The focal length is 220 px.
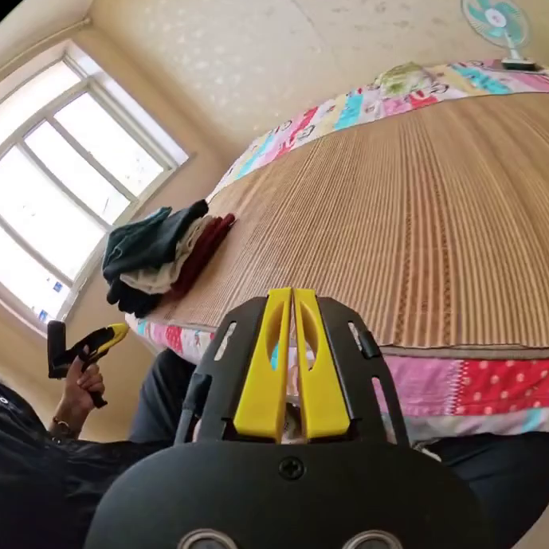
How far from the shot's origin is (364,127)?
2.071ft

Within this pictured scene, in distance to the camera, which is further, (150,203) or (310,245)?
(150,203)

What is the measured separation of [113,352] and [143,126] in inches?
71.93

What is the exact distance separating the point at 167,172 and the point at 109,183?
1.616ft

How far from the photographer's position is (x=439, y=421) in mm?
152

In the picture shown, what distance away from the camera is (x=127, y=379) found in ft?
4.362

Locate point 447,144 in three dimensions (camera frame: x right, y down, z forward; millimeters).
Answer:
(366, -296, 352)

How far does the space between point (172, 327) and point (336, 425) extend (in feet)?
2.011

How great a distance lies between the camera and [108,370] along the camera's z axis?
4.115ft

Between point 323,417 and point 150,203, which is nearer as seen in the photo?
point 323,417

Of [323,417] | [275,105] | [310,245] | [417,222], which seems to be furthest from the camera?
[275,105]

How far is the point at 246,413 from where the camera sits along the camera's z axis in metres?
0.059

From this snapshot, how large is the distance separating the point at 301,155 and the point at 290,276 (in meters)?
0.589

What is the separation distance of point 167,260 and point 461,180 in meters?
0.710

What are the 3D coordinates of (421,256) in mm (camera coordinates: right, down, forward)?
(187, -27, 248)

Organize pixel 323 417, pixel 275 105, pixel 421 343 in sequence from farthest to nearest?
pixel 275 105, pixel 421 343, pixel 323 417

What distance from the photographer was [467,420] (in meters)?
0.134

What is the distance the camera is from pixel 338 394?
0.207 feet

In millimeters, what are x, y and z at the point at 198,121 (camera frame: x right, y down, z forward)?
(-691, -1362, 1690)

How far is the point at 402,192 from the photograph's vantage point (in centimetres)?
34.0

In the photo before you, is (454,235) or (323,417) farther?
(454,235)

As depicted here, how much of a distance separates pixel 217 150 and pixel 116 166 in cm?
87.8

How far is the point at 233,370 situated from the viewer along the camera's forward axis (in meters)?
0.073
